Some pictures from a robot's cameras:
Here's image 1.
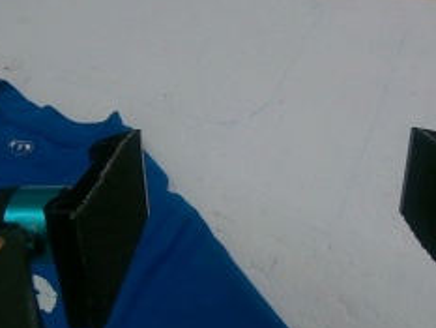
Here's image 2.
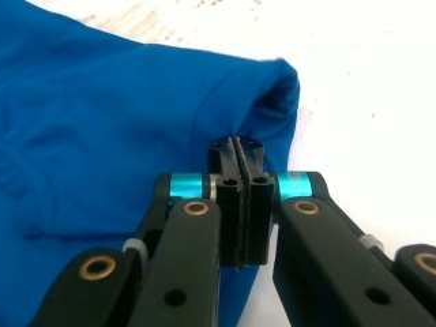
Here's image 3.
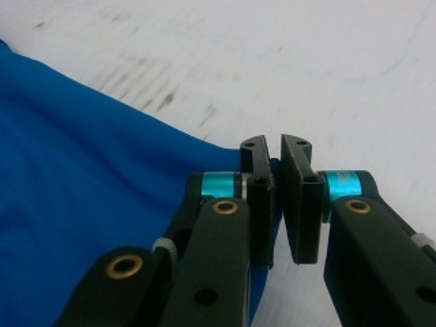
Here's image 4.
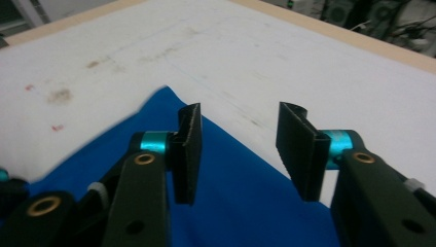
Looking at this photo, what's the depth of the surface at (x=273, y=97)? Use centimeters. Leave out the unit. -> 25.3
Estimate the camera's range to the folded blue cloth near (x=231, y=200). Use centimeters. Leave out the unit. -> 17.1
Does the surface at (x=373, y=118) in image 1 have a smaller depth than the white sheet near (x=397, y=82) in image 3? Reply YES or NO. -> NO
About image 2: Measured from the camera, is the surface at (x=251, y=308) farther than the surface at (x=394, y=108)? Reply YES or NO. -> NO
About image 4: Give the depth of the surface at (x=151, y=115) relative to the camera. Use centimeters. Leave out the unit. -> 23.7
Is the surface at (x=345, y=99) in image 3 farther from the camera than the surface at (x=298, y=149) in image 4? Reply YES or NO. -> YES
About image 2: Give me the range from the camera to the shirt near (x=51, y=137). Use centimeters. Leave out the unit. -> 16.9
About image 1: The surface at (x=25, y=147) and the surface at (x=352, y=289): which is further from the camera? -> surface at (x=25, y=147)
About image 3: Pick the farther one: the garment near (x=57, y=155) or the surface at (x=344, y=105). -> garment near (x=57, y=155)
